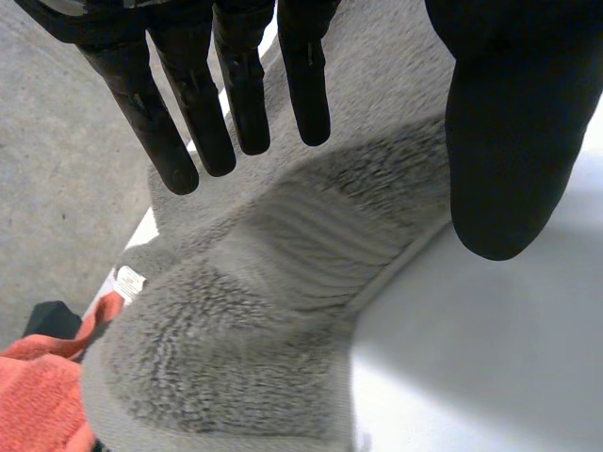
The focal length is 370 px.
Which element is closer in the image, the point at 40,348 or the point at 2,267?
the point at 40,348

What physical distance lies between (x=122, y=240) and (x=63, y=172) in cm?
13.3

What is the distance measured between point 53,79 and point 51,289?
0.316 meters

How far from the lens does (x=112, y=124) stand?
0.590 m

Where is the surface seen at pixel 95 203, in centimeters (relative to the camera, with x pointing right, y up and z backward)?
(-32.9, 4.0, -58.5)

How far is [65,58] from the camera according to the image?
0.550 m

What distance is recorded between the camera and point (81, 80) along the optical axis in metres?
0.563

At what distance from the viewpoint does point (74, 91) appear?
560 millimetres

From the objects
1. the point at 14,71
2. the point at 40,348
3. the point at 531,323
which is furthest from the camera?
the point at 14,71

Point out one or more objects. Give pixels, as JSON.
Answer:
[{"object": "small white label", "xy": [128, 283]}]

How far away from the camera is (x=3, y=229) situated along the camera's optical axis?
525 mm

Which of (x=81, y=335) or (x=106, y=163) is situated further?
(x=106, y=163)

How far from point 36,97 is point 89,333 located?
15.35 inches

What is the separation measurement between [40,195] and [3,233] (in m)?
0.071

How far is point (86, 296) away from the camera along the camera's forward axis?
1.923 feet

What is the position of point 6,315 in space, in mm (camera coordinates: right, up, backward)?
(-431, -126, -534)

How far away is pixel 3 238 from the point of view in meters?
0.525

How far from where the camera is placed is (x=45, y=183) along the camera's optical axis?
1.798 ft
